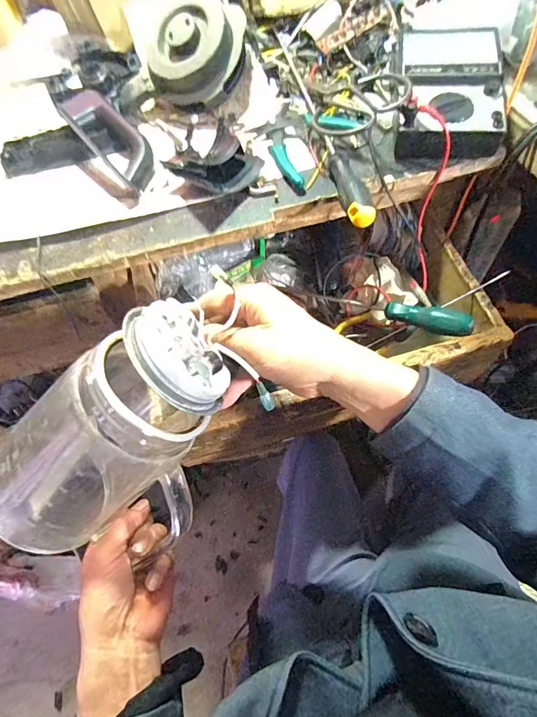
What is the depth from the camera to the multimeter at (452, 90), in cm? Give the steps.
Edge pixels: (453, 29), (453, 160)
Actual size across the line of sight ~ 14.8 cm
Size in pixels = 160 - 29 = 131 px
Focal length ~ 390 px
Depth = focal length * actual size / size in pixels = 390 * 14.8 / 131 = 44.1 cm
